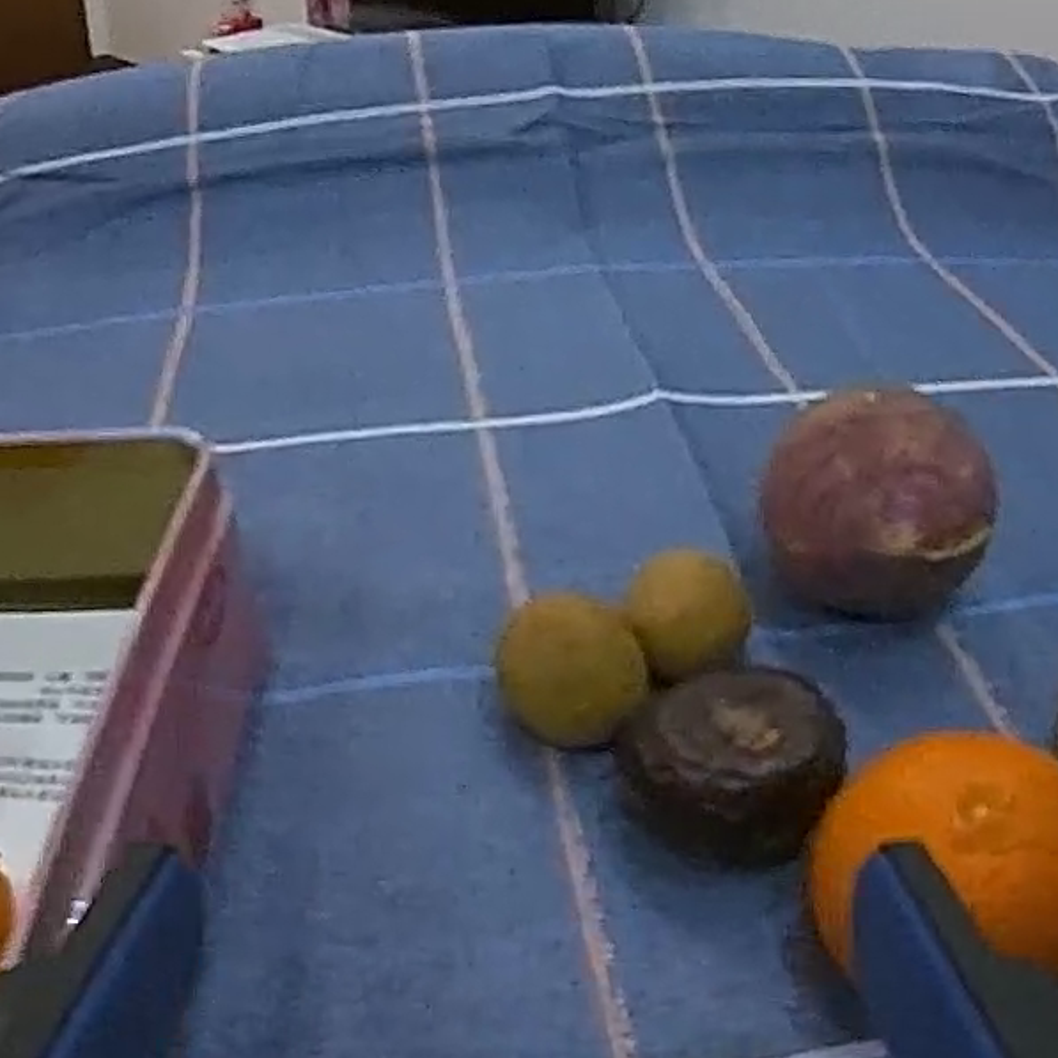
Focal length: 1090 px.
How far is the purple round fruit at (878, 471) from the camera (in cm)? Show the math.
Physical size ≈ 4.6 cm
Endpoints: (878, 387), (878, 617)
Size in pixels = 617 − 387 = 230 px
Distance = focal length × physical size / size in pixels = 1090 × 4.6 / 230 = 21.8 cm
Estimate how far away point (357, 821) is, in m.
0.185
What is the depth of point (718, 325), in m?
0.329
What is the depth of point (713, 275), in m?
0.356
